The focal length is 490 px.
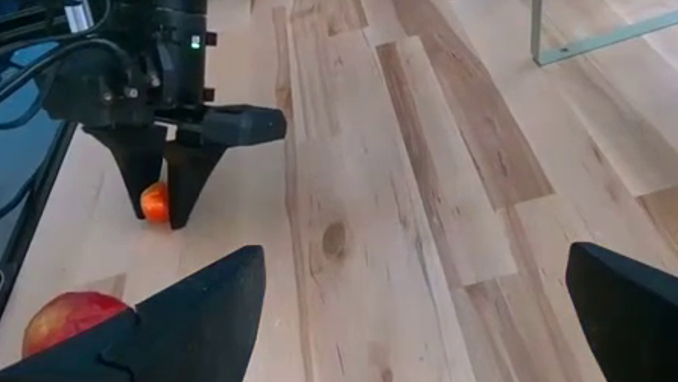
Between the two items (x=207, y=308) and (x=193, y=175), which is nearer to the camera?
(x=207, y=308)

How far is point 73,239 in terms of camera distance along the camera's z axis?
41.5 centimetres

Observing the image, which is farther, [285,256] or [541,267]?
[285,256]

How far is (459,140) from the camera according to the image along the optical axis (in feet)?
1.236

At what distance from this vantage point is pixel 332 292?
32.0cm

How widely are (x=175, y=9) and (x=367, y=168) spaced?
0.172m

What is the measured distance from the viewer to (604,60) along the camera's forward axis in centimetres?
39.3

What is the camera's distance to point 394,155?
38.4cm

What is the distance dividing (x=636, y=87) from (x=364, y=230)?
0.241 meters

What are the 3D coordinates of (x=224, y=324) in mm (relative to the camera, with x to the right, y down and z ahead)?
(-19, 22, 85)

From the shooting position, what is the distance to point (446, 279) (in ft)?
1.000

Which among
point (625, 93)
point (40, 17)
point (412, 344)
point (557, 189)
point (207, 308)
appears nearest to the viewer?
point (207, 308)

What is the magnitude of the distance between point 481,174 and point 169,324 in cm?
30.8

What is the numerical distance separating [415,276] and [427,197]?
64mm

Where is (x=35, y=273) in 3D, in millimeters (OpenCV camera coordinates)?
(-233, 63, 401)

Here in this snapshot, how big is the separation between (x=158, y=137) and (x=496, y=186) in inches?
10.27

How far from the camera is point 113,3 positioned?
1.054 feet

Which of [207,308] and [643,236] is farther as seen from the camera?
[643,236]

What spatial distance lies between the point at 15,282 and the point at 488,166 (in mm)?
371

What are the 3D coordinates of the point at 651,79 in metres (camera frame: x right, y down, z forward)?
(0.246, -0.087, 0.365)

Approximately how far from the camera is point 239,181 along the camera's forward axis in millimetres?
411

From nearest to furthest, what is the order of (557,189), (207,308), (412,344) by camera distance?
(207,308)
(412,344)
(557,189)

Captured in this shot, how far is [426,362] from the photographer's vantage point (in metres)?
0.275
